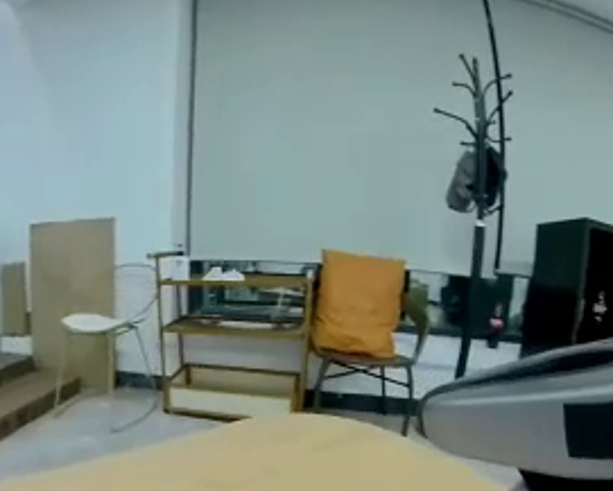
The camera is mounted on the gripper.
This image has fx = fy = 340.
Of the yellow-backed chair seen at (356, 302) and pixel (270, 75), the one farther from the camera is pixel (270, 75).
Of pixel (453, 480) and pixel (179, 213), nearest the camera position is pixel (453, 480).
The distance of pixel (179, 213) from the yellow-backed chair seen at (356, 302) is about 1.06 m.
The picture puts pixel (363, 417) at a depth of 1.68 m.
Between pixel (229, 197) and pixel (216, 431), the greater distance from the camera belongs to pixel (229, 197).
